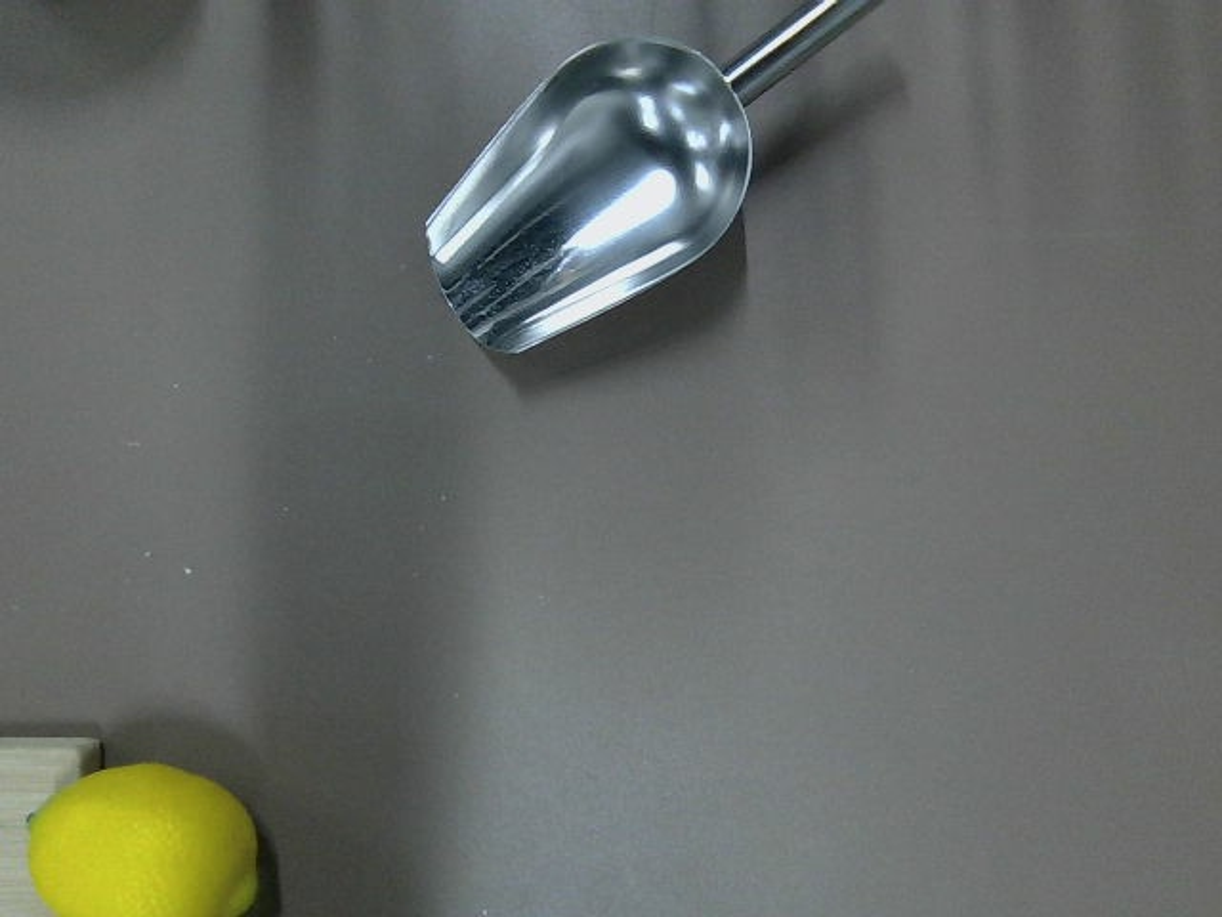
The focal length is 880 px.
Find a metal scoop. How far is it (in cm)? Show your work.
Pixel: (590, 193)
Edge pixels: (568, 60), (733, 225)
Size in pixels = sqrt((733 - 568)**2 + (225 - 60)**2) = 233 px
True size ~ 9.4 cm
Depth = focal length * true size / size in pixels = 880 * 9.4 / 233 = 35.5 cm
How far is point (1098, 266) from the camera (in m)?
0.39
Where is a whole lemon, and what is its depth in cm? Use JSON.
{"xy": [136, 843], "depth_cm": 33.5}
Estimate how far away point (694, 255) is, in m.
0.35
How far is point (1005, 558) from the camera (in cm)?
38.4
